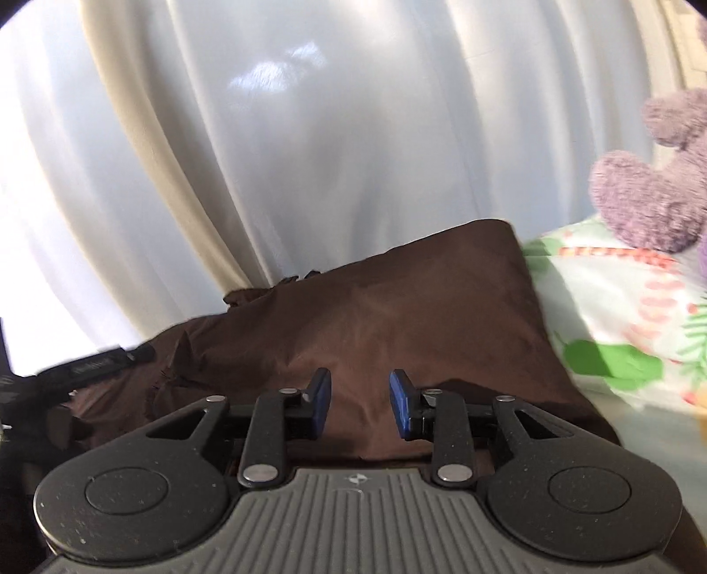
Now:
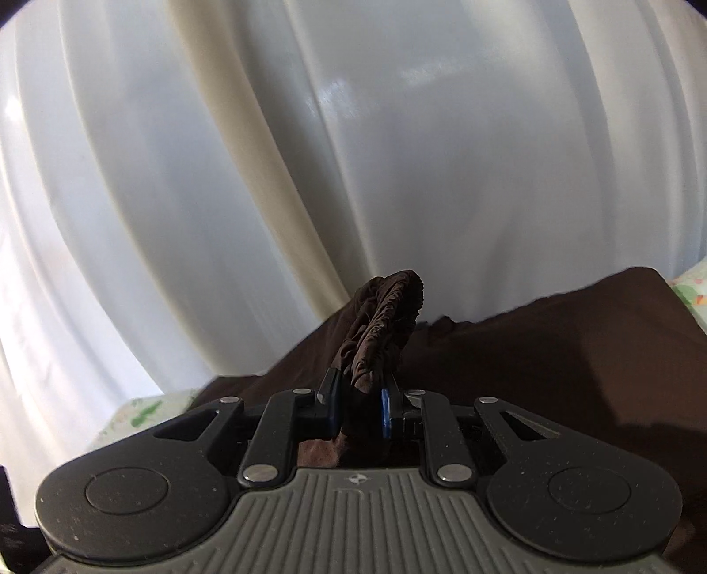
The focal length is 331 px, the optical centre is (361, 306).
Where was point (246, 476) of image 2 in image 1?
on the gripper
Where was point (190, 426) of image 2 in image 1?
on the gripper
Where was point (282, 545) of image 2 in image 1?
on the gripper
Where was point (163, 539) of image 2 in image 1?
on the gripper
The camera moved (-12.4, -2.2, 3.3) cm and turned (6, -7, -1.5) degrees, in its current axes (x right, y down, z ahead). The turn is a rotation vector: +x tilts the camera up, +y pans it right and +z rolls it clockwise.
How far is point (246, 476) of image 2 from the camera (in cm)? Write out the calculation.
In image 1: it moves with the camera, so can't triangulate
Depth ≈ 5.5 cm
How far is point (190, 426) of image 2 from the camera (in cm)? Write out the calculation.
In image 1: it moves with the camera, so can't triangulate
Depth ≈ 7.3 cm
